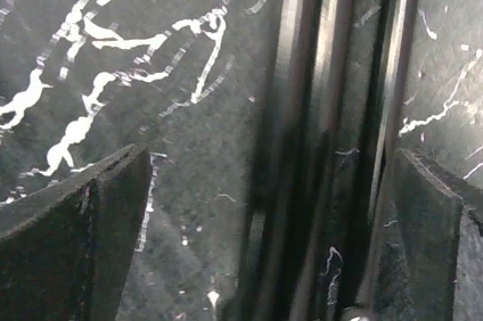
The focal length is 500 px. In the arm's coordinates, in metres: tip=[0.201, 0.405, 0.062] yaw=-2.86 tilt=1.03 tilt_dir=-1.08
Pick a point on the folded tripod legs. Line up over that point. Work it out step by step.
Folded tripod legs: at (330, 105)
Where the gripper would land: (299, 157)
Error right in the image ≈ 0.011 m
Error up in the image ≈ 0.019 m
Image right, in the arm's axes = (cos(yaw), sin(yaw)) = (cos(-2.86), sin(-2.86)) = (-0.961, -0.278)
Image up, in the arm's axes = (-sin(yaw), cos(yaw)) = (0.278, -0.961)
Move = error right × image right + error up × image up = 0.011 × (-0.961, -0.278) + 0.019 × (0.278, -0.961) = (-0.005, -0.021) m
Goal = tip + move = (0.201, 0.405) + (-0.005, -0.021) = (0.196, 0.384) m
Distance to move = √((-0.005)² + (-0.021)²) = 0.022 m
Lined up before moving (within 0.02 m)? 0.022 ≥ 0.02, so no
